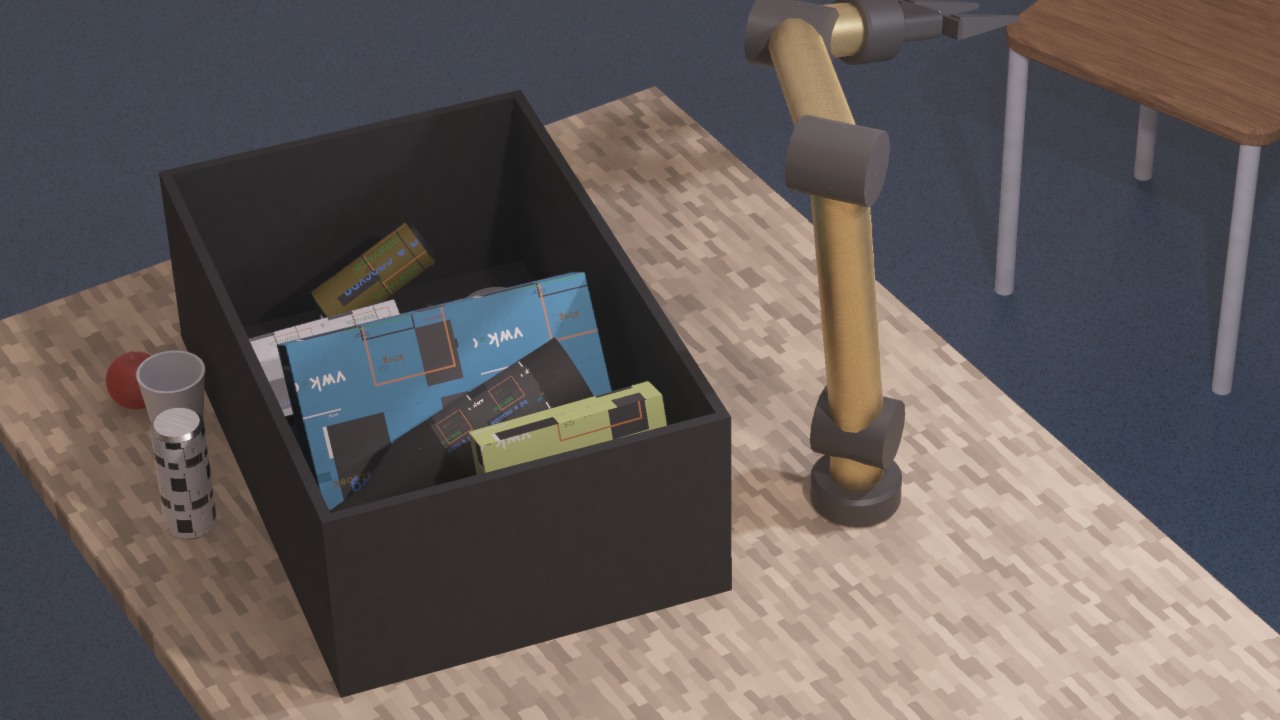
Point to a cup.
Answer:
(172, 382)

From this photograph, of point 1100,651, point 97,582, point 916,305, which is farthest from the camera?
point 916,305

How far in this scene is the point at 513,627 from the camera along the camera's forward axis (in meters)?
3.067

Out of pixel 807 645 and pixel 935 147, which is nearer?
pixel 807 645

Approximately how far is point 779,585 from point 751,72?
2.250 meters

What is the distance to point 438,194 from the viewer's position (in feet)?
11.417

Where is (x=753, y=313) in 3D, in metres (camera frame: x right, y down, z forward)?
(0.124, -0.051, 3.495)

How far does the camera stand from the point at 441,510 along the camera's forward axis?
2946 millimetres

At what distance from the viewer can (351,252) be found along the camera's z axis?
348.3 cm

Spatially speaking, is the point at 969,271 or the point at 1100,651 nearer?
the point at 1100,651

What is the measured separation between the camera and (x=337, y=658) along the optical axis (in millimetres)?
3007

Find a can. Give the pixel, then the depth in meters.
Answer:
(183, 473), 3.163 meters

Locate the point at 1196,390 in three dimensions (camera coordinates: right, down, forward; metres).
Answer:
(0.801, 0.044, 4.616)

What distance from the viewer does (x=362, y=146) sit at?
3406mm

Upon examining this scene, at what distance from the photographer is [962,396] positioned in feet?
11.074

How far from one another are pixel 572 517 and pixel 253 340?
48.2cm

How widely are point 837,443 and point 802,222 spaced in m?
0.517

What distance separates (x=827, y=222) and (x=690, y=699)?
1.554 ft

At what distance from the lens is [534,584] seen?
304.4 centimetres
